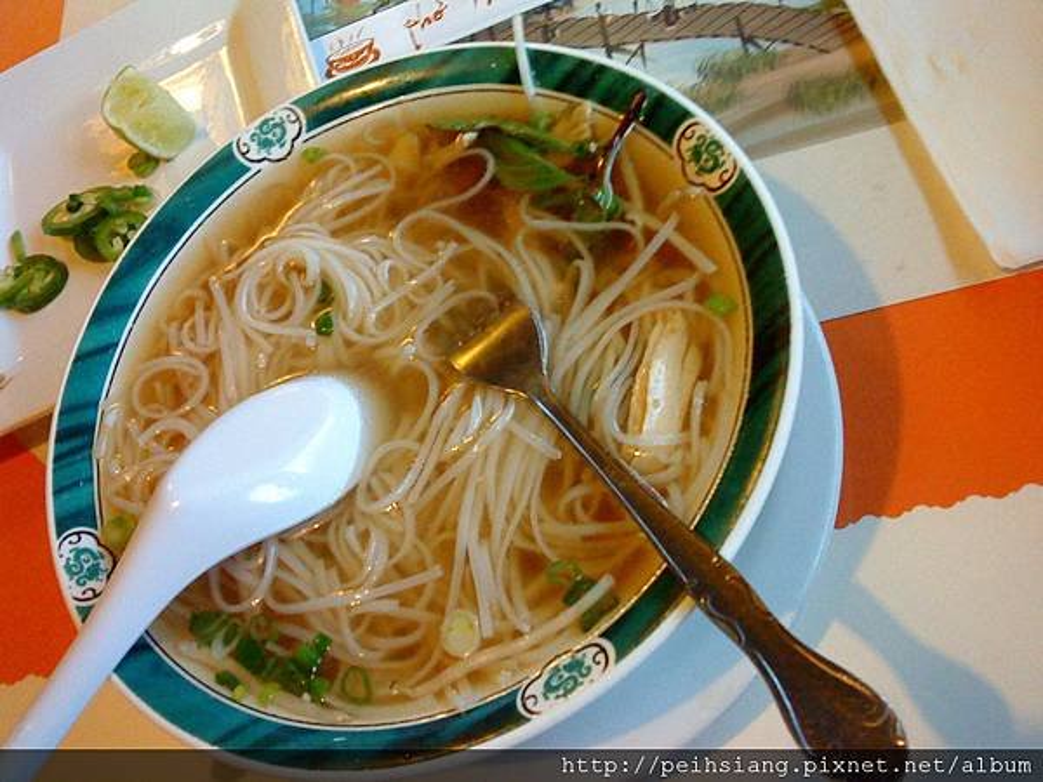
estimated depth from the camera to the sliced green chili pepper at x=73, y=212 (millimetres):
497
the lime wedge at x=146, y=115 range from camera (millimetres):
500
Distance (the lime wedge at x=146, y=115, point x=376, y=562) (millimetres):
197
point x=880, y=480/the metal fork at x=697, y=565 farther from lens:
point x=880, y=480
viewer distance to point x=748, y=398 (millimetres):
353
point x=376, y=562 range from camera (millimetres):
398
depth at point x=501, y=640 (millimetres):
374
